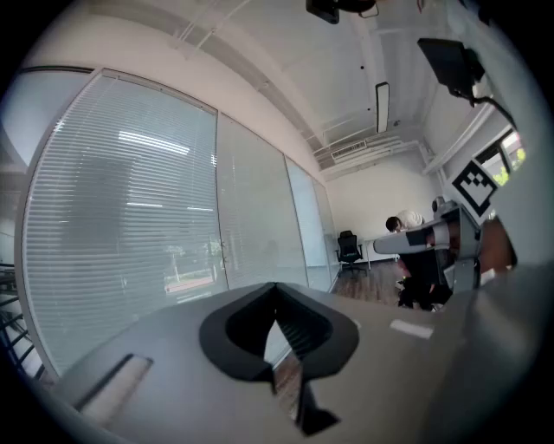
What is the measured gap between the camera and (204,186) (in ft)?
2.308

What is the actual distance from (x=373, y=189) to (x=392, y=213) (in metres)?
0.742

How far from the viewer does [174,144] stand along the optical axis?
1.889 ft

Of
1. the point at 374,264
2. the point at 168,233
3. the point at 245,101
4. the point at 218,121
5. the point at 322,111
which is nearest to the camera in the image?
the point at 168,233

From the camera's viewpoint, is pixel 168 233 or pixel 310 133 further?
pixel 310 133

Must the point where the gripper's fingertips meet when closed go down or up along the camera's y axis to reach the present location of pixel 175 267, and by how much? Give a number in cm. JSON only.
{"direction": "down", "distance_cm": 15.9}

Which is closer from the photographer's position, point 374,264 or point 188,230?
point 188,230

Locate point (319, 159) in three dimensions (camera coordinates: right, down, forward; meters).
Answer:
(1.150, -1.618, 3.174)

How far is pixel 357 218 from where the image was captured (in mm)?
2867

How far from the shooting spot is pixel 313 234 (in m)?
1.838

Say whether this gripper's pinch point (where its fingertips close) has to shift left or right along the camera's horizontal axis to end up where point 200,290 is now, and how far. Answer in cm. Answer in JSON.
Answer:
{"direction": "left", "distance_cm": 38.5}

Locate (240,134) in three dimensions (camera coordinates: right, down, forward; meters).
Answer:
(-0.328, -0.787, 1.043)

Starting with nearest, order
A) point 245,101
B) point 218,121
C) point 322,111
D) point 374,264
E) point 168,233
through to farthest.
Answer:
point 168,233, point 218,121, point 245,101, point 322,111, point 374,264

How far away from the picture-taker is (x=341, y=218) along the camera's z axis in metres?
3.064

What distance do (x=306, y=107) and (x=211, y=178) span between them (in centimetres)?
233.9

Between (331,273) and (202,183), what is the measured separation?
2.409 m

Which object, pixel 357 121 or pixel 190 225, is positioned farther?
pixel 357 121

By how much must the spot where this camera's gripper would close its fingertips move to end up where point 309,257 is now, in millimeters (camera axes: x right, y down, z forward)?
(404, 393, 1455)

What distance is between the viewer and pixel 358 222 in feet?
9.337

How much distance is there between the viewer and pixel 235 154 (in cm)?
95.4

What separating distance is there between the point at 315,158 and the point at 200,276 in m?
3.451

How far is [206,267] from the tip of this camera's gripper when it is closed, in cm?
65.3

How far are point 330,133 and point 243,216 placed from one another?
2.871 metres

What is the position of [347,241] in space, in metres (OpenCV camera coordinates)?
(1.631, 0.465, 2.757)

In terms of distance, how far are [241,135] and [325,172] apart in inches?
103.39

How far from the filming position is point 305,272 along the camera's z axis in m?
1.406

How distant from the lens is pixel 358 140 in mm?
2521
